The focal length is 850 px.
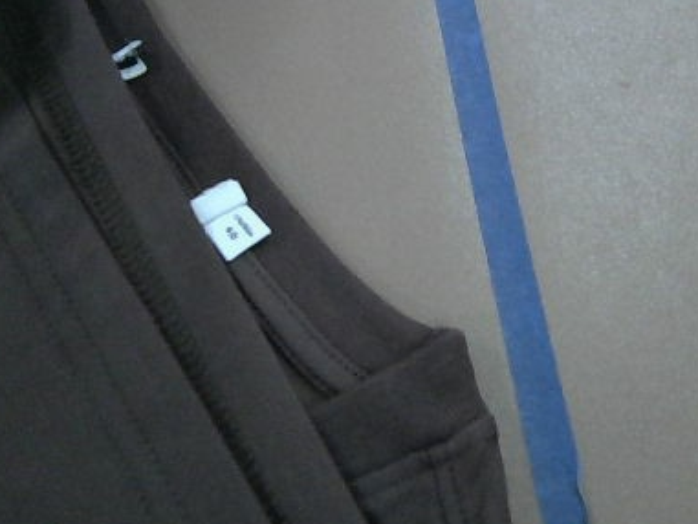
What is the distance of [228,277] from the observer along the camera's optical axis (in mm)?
195

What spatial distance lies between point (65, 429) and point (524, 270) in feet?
0.347

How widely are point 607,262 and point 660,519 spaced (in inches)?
2.15

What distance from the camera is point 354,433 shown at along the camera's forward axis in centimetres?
18.1

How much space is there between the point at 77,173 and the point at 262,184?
4.6 centimetres

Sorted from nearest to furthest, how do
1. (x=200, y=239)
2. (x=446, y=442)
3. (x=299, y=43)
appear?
1. (x=446, y=442)
2. (x=200, y=239)
3. (x=299, y=43)

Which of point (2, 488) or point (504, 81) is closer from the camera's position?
point (2, 488)

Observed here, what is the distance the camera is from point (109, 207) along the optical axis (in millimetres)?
204

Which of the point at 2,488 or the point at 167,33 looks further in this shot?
the point at 167,33

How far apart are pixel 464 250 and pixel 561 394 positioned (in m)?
0.038

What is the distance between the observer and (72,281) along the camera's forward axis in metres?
0.199

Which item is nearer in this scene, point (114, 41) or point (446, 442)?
point (446, 442)

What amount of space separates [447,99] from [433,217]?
1.26 inches

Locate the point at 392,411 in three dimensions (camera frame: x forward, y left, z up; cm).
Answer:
(18.1, -0.9, -3.1)

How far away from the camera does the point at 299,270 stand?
7.67 inches

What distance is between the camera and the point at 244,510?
7.00 inches

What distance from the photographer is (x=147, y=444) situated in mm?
185

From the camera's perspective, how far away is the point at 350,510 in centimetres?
17.5

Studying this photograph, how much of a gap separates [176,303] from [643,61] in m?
0.128

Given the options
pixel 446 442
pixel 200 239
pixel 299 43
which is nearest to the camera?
pixel 446 442

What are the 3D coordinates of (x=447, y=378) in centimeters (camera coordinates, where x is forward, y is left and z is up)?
(18.0, -2.1, -2.4)

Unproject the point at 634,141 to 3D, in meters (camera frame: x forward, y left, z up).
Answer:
(0.199, -0.069, 0.029)

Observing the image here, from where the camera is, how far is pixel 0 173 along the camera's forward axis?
21.1 centimetres
